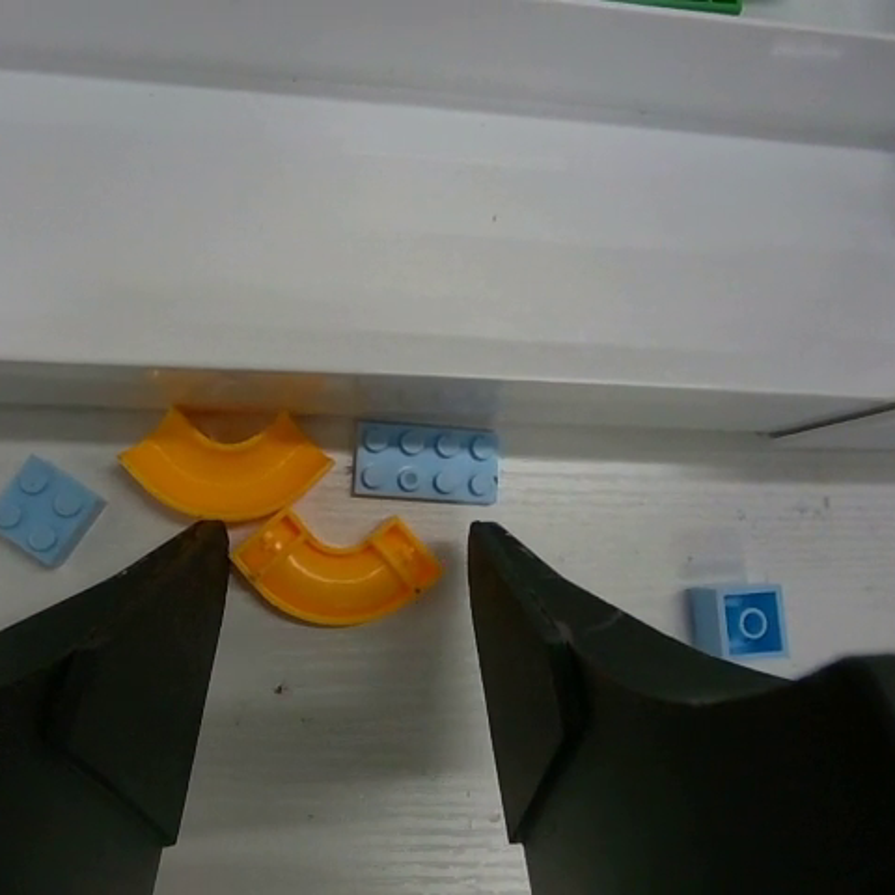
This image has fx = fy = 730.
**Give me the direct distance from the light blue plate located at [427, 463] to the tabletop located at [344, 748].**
0.06 m

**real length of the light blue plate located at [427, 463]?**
0.03 m

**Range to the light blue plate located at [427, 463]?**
0.16 m

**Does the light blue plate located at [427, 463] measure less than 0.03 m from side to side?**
Yep

